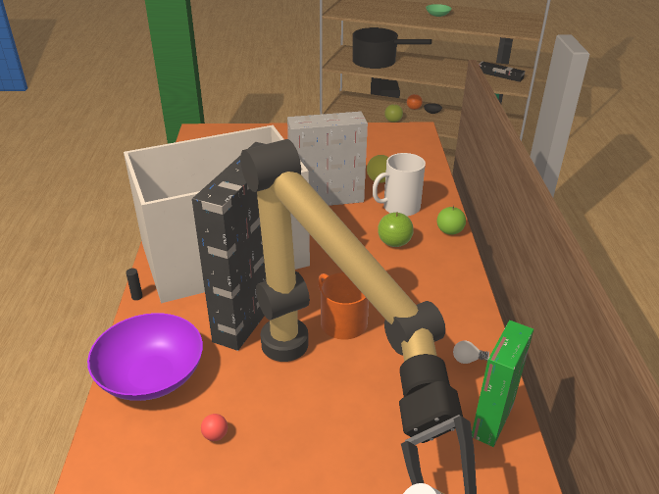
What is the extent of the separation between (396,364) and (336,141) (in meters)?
0.525

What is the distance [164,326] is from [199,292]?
5.24 inches

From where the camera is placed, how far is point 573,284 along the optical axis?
105.5cm

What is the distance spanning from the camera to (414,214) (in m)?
1.462

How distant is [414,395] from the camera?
0.871m

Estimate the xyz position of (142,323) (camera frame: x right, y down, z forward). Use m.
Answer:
(-0.322, 0.133, 1.117)

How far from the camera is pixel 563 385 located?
1101 mm

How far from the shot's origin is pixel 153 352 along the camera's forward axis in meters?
1.109

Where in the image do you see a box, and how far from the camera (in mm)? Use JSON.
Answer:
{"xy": [332, 154], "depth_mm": 1409}

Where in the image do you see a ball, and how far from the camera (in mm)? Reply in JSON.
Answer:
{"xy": [377, 167], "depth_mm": 1525}

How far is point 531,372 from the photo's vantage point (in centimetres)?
126.4

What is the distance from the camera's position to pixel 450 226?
1.366 meters

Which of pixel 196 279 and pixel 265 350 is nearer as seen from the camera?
pixel 265 350

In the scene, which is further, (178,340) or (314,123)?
(314,123)

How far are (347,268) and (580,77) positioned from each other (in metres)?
1.548

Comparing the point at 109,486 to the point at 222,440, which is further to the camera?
the point at 222,440

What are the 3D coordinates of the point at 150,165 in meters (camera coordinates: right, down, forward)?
(-0.349, -0.160, 1.261)

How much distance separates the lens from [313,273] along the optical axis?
50.77 inches

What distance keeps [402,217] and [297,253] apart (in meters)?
0.232
